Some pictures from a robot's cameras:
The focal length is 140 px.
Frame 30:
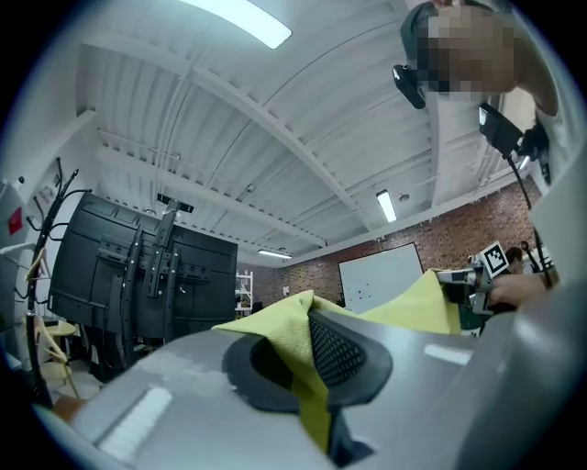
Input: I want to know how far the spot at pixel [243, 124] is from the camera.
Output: Roughly 4.1 ft.
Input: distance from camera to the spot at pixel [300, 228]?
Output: Roughly 11.6 ft.
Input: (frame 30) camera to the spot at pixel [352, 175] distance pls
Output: Roughly 6.7 ft.
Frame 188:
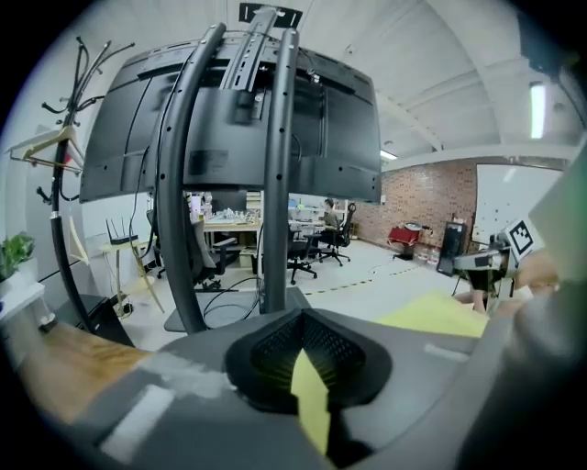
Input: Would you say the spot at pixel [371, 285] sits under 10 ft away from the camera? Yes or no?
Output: Yes.
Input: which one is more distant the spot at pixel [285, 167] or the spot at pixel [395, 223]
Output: The spot at pixel [395, 223].
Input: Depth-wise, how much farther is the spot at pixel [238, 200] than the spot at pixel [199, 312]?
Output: Roughly 6.6 ft.
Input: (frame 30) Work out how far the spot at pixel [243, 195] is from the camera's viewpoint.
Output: Roughly 7.6 ft.
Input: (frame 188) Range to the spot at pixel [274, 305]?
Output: Roughly 0.9 ft.
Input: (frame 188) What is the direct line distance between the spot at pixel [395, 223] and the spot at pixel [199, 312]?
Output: Roughly 14.6 ft.
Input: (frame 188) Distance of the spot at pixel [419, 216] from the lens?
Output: Roughly 9.0 ft.
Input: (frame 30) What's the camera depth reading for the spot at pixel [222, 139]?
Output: Roughly 4.5 ft.
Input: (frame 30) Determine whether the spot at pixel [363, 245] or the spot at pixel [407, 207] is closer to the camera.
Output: The spot at pixel [407, 207].
